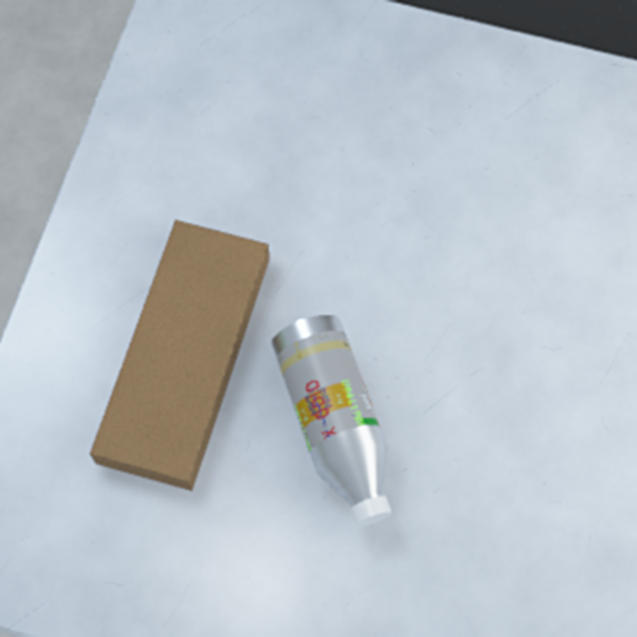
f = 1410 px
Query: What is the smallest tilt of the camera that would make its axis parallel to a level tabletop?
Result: Approx. 68 deg.
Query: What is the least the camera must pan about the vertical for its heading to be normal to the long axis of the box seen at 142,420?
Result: Approx. 74 deg.
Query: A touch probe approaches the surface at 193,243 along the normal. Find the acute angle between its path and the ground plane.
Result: Approx. 90 deg.
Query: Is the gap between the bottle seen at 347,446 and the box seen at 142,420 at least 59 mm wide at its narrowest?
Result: No.
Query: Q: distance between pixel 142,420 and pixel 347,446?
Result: Approx. 169 mm.
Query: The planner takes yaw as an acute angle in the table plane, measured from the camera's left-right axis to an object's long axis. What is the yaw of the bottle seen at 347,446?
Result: Approx. 71 deg.
